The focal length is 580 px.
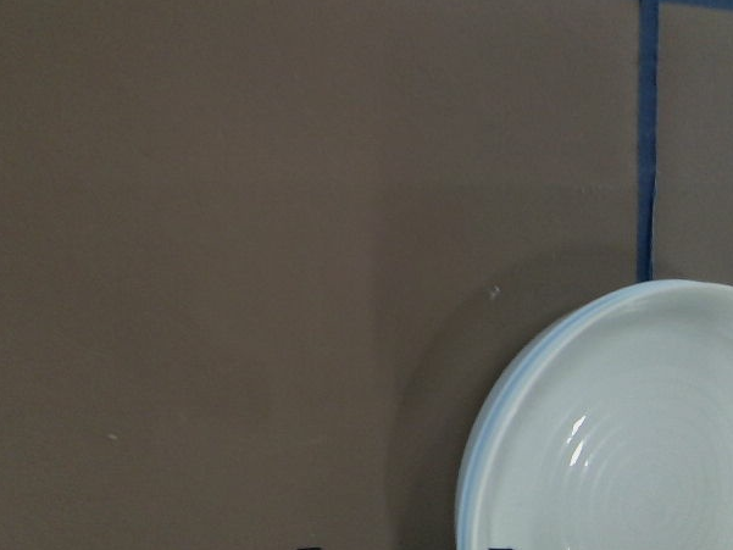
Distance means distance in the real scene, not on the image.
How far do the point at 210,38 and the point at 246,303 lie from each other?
4.17 inches

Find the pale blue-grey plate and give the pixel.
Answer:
(494, 415)

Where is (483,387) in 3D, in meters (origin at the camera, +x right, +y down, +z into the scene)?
(0.052, 0.050, 0.255)

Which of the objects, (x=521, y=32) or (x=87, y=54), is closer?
(x=87, y=54)

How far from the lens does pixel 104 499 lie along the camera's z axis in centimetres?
21.8

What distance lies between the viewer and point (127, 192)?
0.725ft

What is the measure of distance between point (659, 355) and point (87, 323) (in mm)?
246

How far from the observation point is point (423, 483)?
0.25m

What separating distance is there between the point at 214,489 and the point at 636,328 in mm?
195

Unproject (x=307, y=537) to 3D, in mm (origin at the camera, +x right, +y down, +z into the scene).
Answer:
(-24, 109, 237)

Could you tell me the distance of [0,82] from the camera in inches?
8.28

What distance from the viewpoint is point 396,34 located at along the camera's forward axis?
0.807 ft

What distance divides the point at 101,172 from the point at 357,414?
0.459ft

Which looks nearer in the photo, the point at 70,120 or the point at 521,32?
the point at 70,120

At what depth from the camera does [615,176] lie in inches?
10.68

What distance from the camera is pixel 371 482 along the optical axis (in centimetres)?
24.3

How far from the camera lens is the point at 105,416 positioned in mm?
220
